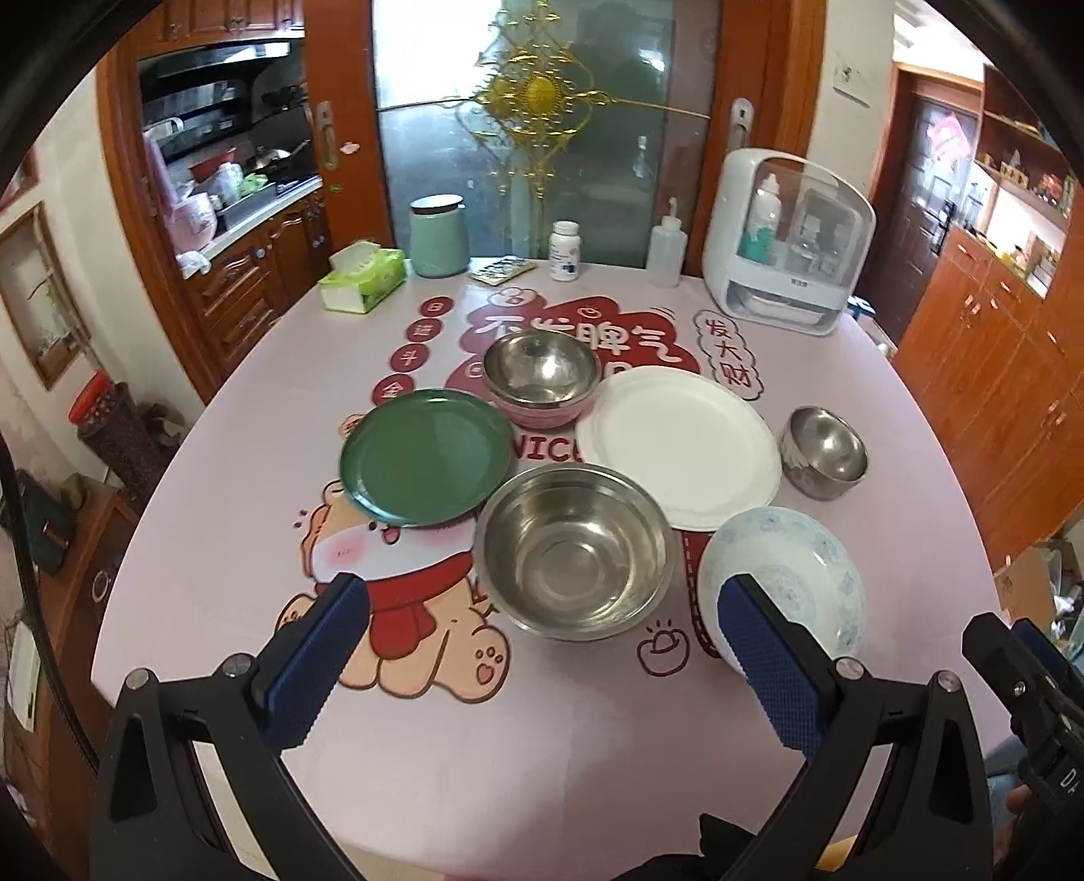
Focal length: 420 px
Sweeping your eyes across from the right edge, would the tissue pack be seen before or after the midpoint?
after
Tapping the tissue pack on its left edge sends it which way, toward the centre or away from the centre of the image?
toward the centre
